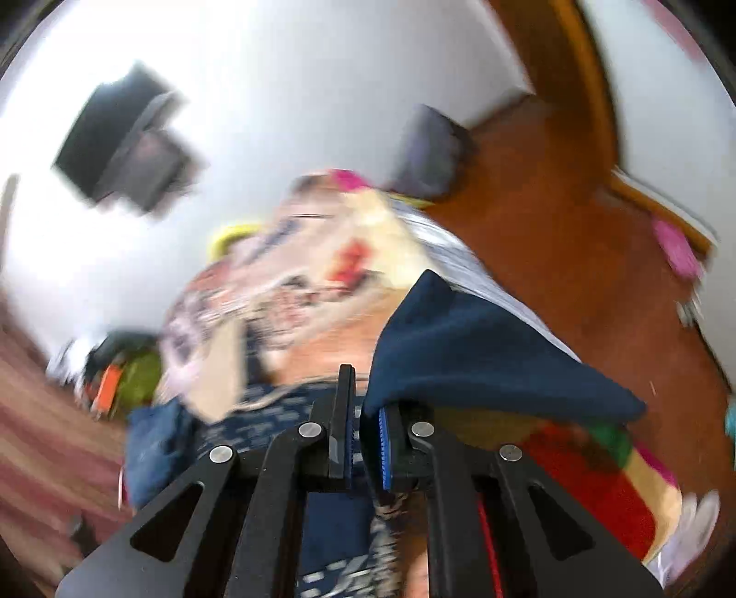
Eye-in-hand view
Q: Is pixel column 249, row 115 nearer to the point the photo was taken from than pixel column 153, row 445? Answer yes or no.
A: no
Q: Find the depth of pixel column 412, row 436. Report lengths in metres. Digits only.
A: 0.07
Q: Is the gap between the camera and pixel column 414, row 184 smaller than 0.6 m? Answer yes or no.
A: no
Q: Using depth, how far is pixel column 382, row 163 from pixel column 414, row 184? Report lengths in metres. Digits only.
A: 0.30
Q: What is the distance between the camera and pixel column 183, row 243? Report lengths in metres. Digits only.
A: 1.34
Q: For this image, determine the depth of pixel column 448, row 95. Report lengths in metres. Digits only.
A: 1.27
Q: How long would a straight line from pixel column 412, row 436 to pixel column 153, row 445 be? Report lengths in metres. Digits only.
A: 0.66
